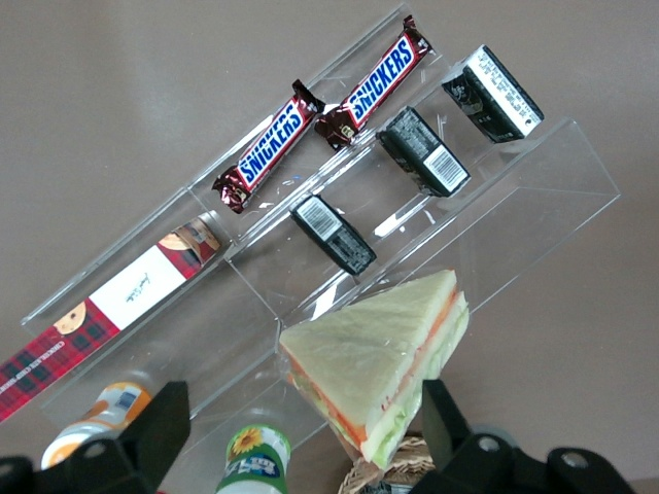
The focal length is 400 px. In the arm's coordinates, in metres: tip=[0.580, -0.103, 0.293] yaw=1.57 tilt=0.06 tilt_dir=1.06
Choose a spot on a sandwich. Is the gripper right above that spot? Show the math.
Sandwich: pixel (381, 360)
Where the gripper would land: (313, 254)
Offset right in the image ≈ 0.040 m
Offset up in the image ≈ -0.028 m
Image right, in the arm's axes = (cos(yaw), sin(yaw)) = (cos(1.57), sin(1.57)) = (0.001, 1.000)
Image up, in the arm's axes = (-sin(yaw), cos(yaw)) = (-1.000, 0.001)
Move = offset right * image right + offset up * image up = 0.040 * (0.001, 1.000) + (-0.028) * (-1.000, 0.001) = (0.028, 0.040) m
New position = tip + move = (0.580, -0.103) + (0.028, 0.040) = (0.608, -0.063) m
Distance to move = sqrt(0.028^2 + 0.040^2) = 0.049 m
Lined up (within 0.02 m)? 0.049 >= 0.02, so no
